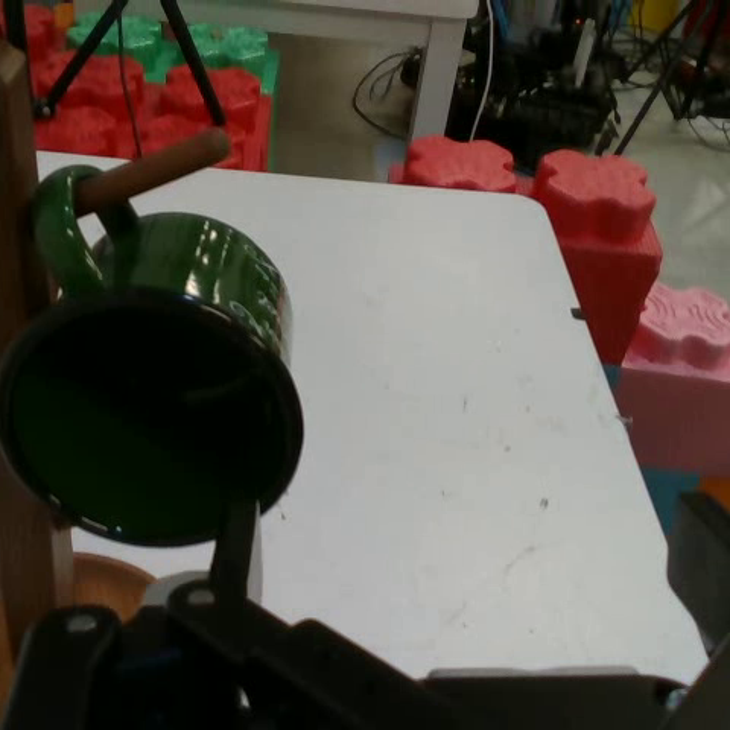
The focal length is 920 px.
[request] Which side of the image centre has room free of the green mug, left or right? Return JSON.
[reply] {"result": "right"}
[request] Does moving the green mug to the image centre require decreasing its x-coordinate? Return JSON.
[reply] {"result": "no"}
